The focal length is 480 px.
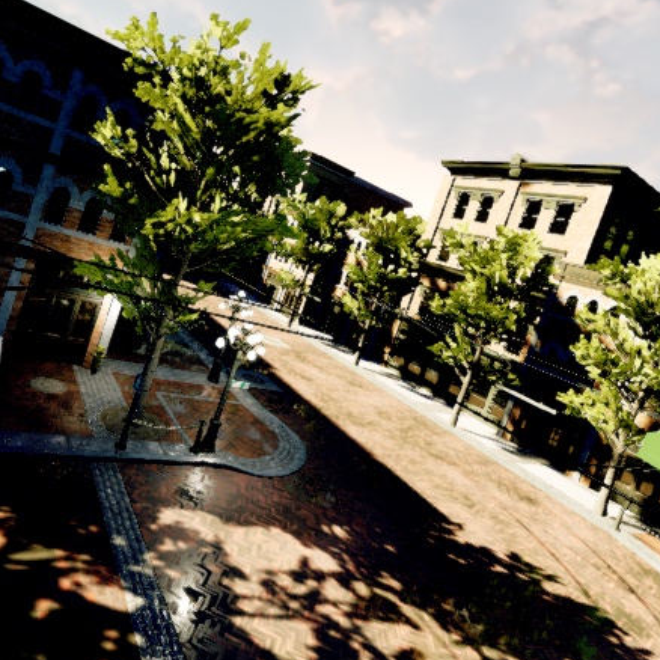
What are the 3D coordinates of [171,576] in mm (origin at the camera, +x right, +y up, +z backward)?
(-2781, -4174, -8626)

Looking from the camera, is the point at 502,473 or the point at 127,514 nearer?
the point at 127,514

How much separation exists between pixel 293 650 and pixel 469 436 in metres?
18.4

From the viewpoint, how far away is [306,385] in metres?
23.8

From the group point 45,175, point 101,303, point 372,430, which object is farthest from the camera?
point 372,430

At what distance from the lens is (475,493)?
18373 millimetres

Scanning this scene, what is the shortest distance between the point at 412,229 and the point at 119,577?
86.3 feet

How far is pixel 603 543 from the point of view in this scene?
728 inches

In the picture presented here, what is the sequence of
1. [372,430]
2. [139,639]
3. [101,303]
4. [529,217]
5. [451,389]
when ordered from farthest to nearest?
[451,389] → [529,217] → [372,430] → [101,303] → [139,639]

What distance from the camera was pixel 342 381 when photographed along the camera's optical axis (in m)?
27.1

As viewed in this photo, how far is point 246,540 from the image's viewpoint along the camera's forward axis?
1045 cm

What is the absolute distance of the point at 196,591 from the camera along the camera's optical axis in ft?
28.1

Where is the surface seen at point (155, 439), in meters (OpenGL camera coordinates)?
(-4.60, -2.80, -12.64)

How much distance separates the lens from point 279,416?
18.2 meters

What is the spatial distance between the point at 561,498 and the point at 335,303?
21.2 m

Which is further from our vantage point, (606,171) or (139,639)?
(606,171)

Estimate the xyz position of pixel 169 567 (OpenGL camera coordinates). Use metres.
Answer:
(-2.87, -4.11, -8.81)

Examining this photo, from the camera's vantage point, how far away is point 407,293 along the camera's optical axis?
31.1 m

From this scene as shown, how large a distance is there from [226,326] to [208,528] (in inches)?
817

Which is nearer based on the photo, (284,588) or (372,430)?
(284,588)

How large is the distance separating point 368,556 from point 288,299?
105ft

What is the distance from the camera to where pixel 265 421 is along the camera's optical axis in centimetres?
1699

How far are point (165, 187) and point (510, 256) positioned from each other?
17.8 m
